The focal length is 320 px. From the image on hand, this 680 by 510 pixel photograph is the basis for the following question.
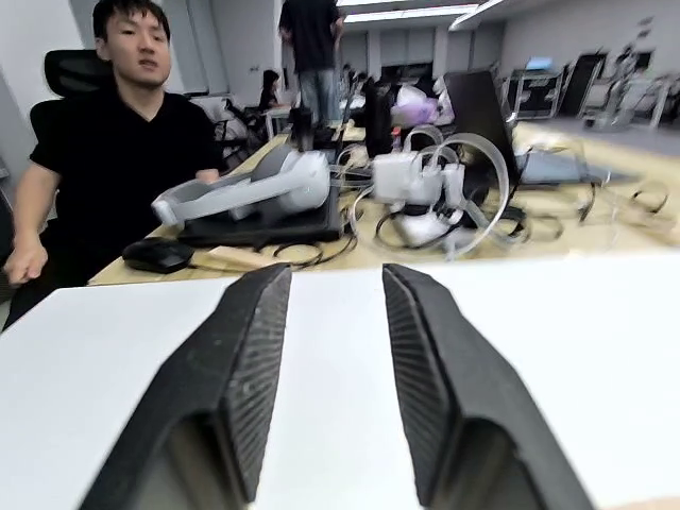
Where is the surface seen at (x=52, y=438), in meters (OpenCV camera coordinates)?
(-0.203, 0.125, 0.227)

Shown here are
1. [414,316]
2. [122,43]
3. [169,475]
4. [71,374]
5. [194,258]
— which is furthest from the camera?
[122,43]

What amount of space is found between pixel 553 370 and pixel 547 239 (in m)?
0.268

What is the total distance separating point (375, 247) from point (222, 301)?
0.412m

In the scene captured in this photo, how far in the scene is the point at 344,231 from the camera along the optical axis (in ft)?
1.690

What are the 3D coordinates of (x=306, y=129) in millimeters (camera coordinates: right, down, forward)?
(-111, -480, 1155)

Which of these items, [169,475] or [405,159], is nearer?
[169,475]

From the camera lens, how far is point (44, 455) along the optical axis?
216 mm

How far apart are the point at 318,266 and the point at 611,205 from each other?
50.0 centimetres

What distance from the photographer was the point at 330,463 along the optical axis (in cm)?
19.9

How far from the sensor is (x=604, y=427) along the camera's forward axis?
0.672 ft

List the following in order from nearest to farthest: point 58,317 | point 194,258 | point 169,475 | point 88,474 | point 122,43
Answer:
point 169,475 < point 88,474 < point 58,317 < point 194,258 < point 122,43

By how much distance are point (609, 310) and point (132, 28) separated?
1.063 m

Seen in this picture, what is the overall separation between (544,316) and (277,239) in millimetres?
353

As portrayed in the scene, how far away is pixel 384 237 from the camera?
1.616ft

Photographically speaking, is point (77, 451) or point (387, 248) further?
point (387, 248)

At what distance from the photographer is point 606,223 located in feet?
1.578

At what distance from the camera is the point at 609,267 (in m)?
0.362

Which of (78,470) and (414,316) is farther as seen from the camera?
(78,470)

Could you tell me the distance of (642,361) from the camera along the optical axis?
9.73 inches

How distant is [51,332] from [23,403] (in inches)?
3.88

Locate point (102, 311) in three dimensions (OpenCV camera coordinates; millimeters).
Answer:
(-259, 54, 357)

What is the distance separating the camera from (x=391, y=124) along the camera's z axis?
1.034 m
